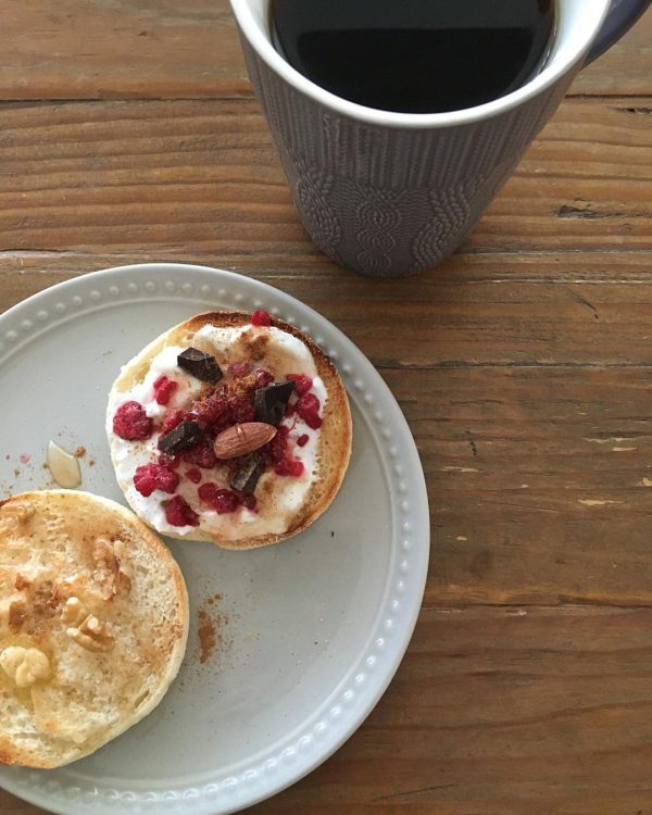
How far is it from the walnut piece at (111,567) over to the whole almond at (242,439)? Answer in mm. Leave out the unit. 72
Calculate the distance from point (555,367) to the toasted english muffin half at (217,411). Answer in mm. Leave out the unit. 140
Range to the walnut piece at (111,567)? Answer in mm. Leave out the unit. 479
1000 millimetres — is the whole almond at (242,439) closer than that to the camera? Yes
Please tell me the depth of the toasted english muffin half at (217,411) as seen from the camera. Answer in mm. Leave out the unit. 470
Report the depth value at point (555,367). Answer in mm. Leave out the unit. 513
